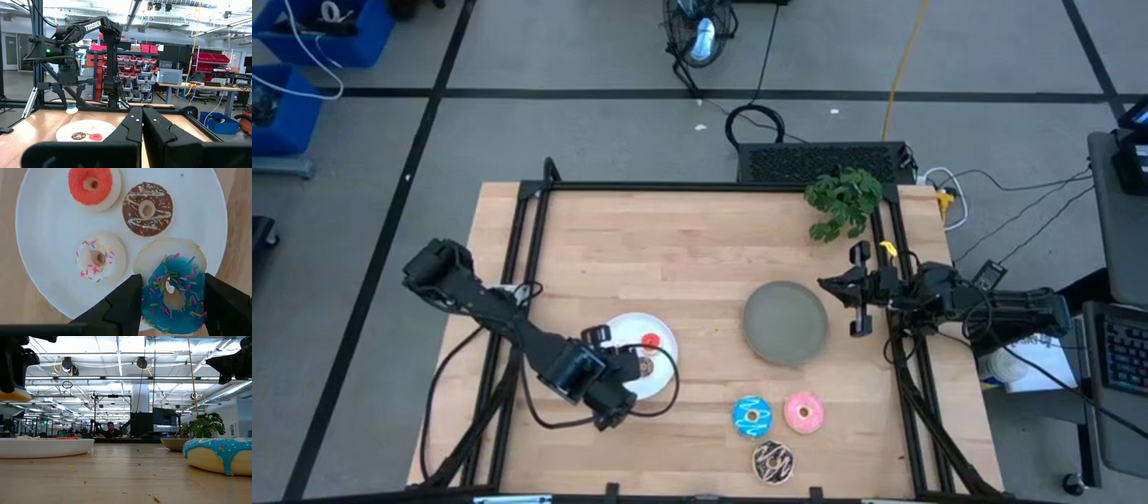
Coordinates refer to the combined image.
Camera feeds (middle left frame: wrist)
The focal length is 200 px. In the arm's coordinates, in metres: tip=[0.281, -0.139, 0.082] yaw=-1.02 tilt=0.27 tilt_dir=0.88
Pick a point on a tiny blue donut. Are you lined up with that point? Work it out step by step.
Tiny blue donut: at (173, 293)
Where the gripper would land: (168, 278)
Error right in the picture: about 0.002 m
Error up in the picture: about -0.004 m
Picture right, in the arm's axes = (cos(yaw), sin(yaw)) = (cos(-1.02), sin(-1.02)) = (0.523, -0.852)
Picture up, in the arm's axes = (-sin(yaw), cos(yaw)) = (0.852, 0.523)
Move = error right * picture right + error up * picture up = 0.002 * (0.523, -0.852) + (-0.004) * (0.852, 0.523) = (-0.002, -0.004) m
New position = tip + move = (0.281, -0.139) + (-0.002, -0.004) = (0.279, -0.143) m
Distance to move = sqrt((-0.002)^2 + (-0.004)^2) = 0.004 m
Lined up (within 0.02 m)? 0.004 < 0.02, so yes
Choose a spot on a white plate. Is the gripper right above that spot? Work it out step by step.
White plate: at (48, 222)
Where the gripper would land: (168, 278)
Error right in the picture: about -0.121 m
Error up in the picture: about 0.030 m
Picture right, in the arm's axes = (cos(yaw), sin(yaw)) = (cos(-1.02), sin(-1.02)) = (0.523, -0.852)
Picture up, in the arm's axes = (-sin(yaw), cos(yaw)) = (0.852, 0.523)
Move = error right * picture right + error up * picture up = -0.121 * (0.523, -0.852) + 0.030 * (0.852, 0.523) = (-0.038, 0.119) m
New position = tip + move = (0.281, -0.139) + (-0.038, 0.119) = (0.243, -0.020) m
Distance to move = sqrt((-0.038)^2 + 0.119^2) = 0.125 m
Lined up (within 0.02 m)? 0.125 >= 0.02, so no
